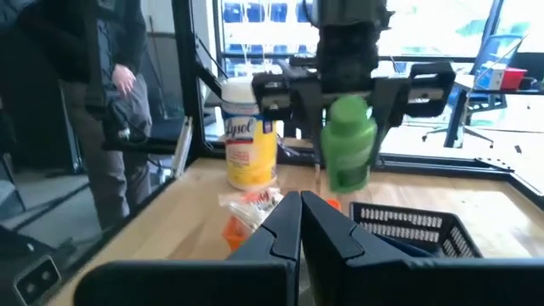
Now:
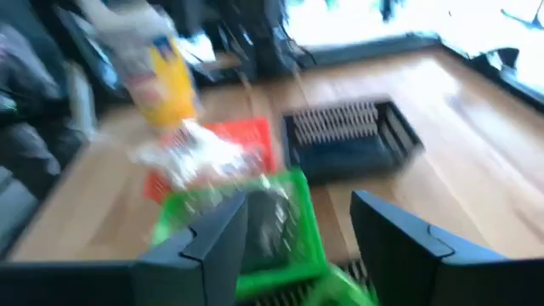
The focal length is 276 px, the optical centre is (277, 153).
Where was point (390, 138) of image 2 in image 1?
[451, 252]
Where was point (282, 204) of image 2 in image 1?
hidden
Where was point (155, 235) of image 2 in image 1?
hidden
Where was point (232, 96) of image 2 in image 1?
[303, 174]
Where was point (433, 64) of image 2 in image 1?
[501, 194]
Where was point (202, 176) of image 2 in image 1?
hidden
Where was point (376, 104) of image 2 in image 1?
[442, 216]
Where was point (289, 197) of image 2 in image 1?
hidden
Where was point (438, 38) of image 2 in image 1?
[507, 169]
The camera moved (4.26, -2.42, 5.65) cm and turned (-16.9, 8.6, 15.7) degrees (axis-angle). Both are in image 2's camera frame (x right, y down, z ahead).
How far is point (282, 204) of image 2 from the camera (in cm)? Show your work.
Same point in image 1: hidden, so can't triangulate
Depth ~ 27.6 cm
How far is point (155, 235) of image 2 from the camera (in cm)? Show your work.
Same point in image 1: hidden, so can't triangulate
Depth ~ 26.1 cm
